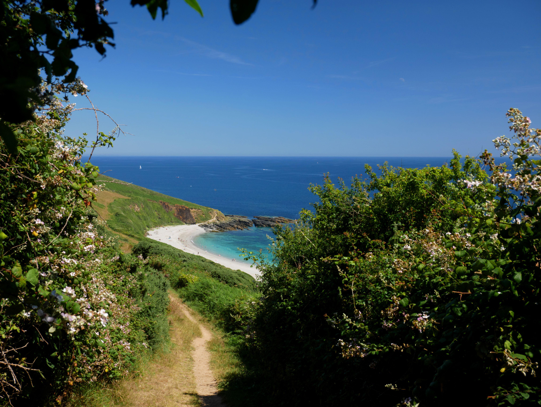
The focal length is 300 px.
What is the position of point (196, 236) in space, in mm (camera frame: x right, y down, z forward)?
(-15153, 6665, 61656)

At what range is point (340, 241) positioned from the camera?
27.0ft

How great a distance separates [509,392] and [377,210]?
7.17 m

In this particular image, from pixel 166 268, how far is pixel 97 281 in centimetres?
1892

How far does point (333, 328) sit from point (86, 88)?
4.95 metres

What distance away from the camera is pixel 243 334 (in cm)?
1288

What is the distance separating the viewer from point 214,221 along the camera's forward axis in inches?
2928

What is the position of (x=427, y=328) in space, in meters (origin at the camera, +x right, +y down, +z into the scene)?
(1.58, 1.26, 3.05)

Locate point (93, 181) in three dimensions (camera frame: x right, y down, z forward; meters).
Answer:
(-2.14, -0.27, 3.65)

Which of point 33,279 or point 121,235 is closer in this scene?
point 33,279

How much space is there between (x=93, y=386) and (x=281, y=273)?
17.3ft

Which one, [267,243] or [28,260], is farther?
[267,243]

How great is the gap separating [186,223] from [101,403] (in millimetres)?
67287

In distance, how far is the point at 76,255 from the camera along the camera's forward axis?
12.3 ft

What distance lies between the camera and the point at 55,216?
352 cm

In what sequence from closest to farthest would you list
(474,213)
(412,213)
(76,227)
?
(474,213) → (76,227) → (412,213)

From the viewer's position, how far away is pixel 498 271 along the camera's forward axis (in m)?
2.15

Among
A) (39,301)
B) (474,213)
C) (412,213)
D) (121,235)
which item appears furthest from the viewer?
(121,235)

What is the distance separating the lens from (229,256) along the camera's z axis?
49406 millimetres

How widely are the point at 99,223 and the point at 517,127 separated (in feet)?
46.6

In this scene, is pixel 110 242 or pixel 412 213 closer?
pixel 412 213

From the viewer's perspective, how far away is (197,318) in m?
17.7

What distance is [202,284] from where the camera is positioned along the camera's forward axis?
69.1 feet
